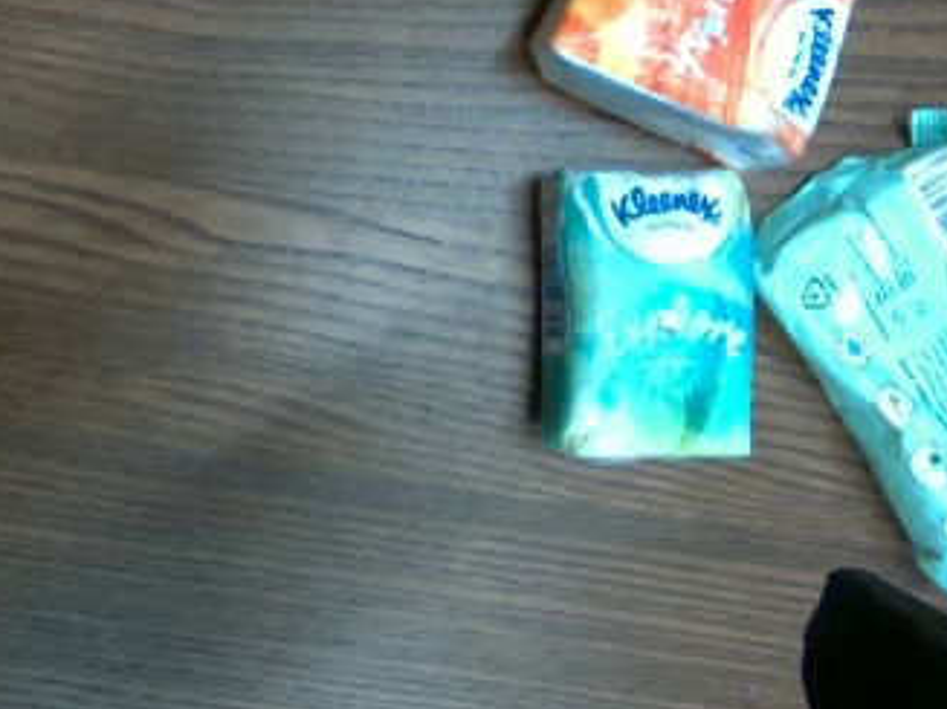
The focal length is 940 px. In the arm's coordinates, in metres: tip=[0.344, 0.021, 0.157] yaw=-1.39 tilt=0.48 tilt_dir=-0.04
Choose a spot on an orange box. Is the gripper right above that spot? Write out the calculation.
Orange box: pixel (693, 30)
Spot straight below the gripper: (289, 408)
Gap right in the picture ≈ 0.101 m
Gap up in the picture ≈ 0.100 m
Picture right, in the arm's axes = (cos(yaw), sin(yaw)) = (cos(-1.39), sin(-1.39)) = (0.180, -0.984)
Picture up, in the arm's axes = (-sin(yaw), cos(yaw)) = (0.984, 0.180)
Move = gap right * picture right + gap up * picture up = 0.101 * (0.180, -0.984) + 0.100 * (0.984, 0.180) = (0.117, -0.081) m
Target = tip + move = (0.344, 0.021) + (0.117, -0.081) = (0.461, -0.060) m
Length of the move = sqrt(0.117^2 + (-0.081)^2) = 0.142 m
Lined up (within 0.02 m)? 0.142 >= 0.02, so no
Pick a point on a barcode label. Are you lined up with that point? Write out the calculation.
Barcode label: pixel (945, 177)
Spot straight below the gripper: (289, 408)
Gap right in the picture ≈ 0.175 m
Gap up in the picture ≈ 0.065 m
Picture right, in the arm's axes = (cos(yaw), sin(yaw)) = (cos(-1.39), sin(-1.39)) = (0.180, -0.984)
Picture up, in the arm's axes = (-sin(yaw), cos(yaw)) = (0.984, 0.180)
Move = gap right * picture right + gap up * picture up = 0.175 * (0.180, -0.984) + 0.065 * (0.984, 0.180) = (0.095, -0.161) m
Target = tip + move = (0.344, 0.021) + (0.095, -0.161) = (0.439, -0.140) m
Length of the move = sqrt(0.095^2 + (-0.161)^2) = 0.187 m
Lined up (within 0.02 m)? 0.187 >= 0.02, so no
